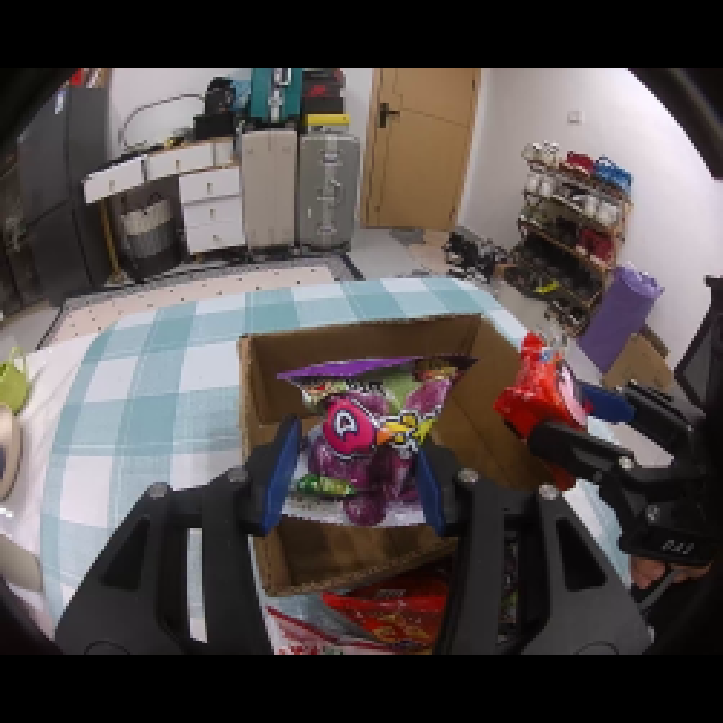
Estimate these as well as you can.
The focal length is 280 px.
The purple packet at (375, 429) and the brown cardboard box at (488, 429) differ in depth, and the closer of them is the purple packet.
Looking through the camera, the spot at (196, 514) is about 5.8 centimetres away.
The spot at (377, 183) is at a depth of 213.6 centimetres.
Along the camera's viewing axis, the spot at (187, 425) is 25.6 centimetres out.
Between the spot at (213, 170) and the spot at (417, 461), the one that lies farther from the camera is the spot at (213, 170).
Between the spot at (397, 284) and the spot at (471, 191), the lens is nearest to the spot at (397, 284).
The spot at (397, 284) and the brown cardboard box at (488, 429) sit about 35.1 centimetres from each other.
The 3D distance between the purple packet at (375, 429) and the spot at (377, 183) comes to 253.4 centimetres.
